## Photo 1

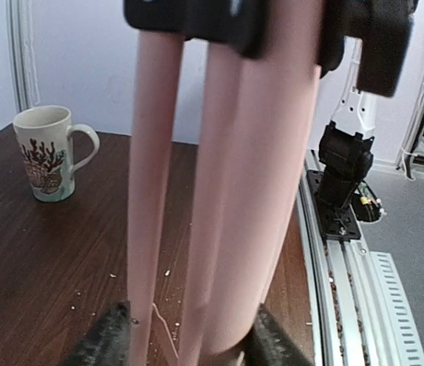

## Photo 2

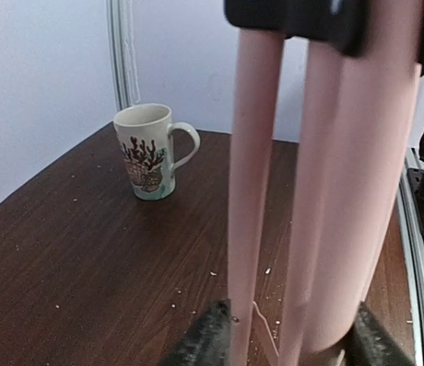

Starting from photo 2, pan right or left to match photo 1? right
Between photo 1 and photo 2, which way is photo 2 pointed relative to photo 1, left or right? left
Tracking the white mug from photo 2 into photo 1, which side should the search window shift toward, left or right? left
